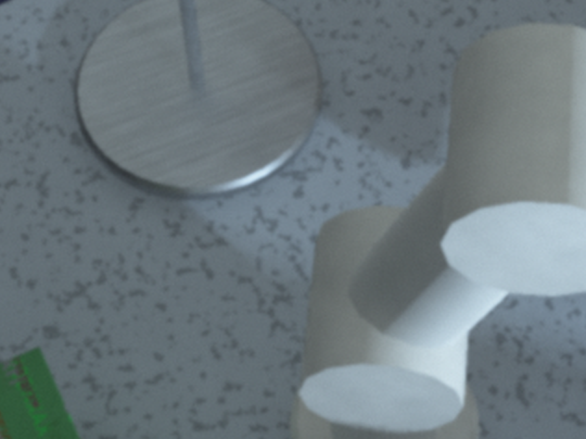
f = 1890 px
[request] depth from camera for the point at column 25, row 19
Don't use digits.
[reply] forty-nine inches
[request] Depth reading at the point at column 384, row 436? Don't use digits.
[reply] thirty-nine inches
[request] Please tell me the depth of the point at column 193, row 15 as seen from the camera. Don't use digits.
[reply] forty-four inches
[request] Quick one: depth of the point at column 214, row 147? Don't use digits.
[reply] forty-six inches
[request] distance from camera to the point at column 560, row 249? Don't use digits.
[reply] thirty inches
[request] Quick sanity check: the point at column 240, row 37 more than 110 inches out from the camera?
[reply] no
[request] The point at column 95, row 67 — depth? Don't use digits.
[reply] forty-seven inches
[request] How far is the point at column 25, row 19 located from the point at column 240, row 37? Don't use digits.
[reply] six inches
